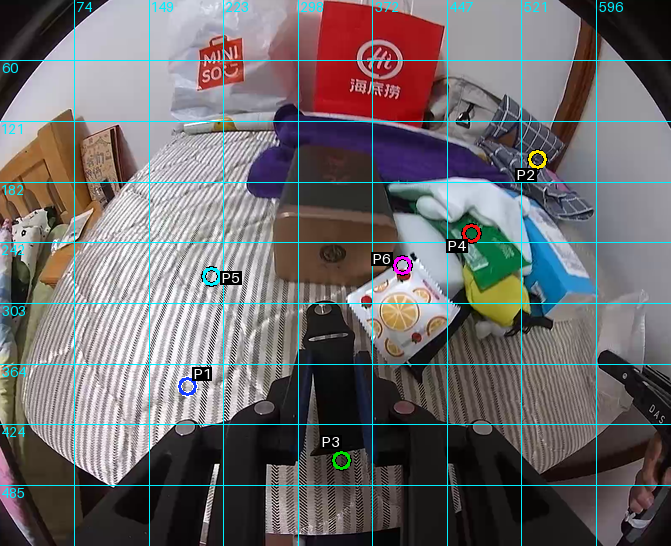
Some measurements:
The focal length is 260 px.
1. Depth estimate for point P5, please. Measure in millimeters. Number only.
192
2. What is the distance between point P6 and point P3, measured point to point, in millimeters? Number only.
137
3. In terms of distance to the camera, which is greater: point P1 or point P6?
point P6
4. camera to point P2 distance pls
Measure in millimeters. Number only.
454
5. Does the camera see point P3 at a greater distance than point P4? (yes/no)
No.
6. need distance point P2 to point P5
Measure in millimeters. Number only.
719
